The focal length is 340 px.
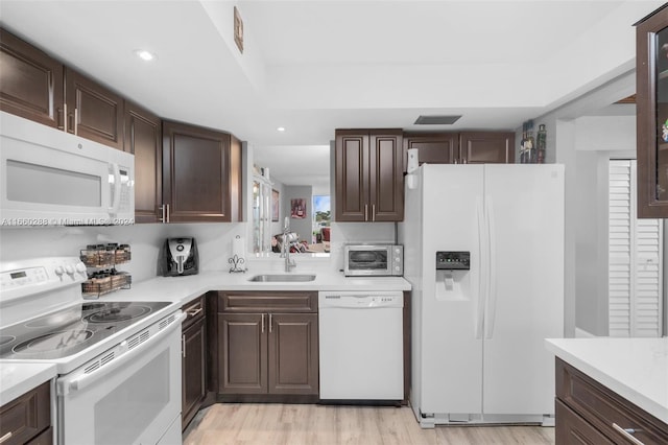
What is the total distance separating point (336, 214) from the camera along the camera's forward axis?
9.15ft

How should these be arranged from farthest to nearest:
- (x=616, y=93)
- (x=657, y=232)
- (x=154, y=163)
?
(x=657, y=232) → (x=154, y=163) → (x=616, y=93)

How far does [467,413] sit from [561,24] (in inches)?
94.3

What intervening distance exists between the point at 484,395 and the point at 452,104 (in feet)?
6.36

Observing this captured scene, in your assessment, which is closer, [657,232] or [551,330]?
[551,330]

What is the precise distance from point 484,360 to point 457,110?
5.56 feet

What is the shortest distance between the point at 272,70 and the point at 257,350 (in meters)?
1.98

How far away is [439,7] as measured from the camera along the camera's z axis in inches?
67.1

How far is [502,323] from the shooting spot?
87.1 inches

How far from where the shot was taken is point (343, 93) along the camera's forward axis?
7.59ft

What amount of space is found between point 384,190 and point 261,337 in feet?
4.86

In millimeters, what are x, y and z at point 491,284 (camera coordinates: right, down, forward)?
(1009, 399, 2182)

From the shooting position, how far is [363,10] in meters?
1.73

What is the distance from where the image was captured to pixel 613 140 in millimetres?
3146

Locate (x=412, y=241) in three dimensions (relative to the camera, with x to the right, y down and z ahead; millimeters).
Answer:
(579, 142, 2494)

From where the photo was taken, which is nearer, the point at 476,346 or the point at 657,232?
the point at 476,346

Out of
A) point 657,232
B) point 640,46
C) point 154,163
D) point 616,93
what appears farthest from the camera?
point 657,232

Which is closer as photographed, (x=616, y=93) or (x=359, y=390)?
(x=616, y=93)

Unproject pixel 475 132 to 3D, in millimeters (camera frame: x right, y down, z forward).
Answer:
(1172, -748, 2814)

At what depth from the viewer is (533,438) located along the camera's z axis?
2.14 m

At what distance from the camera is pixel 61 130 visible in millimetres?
1554

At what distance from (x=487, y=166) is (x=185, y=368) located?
2308mm

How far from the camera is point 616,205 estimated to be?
10.7 ft
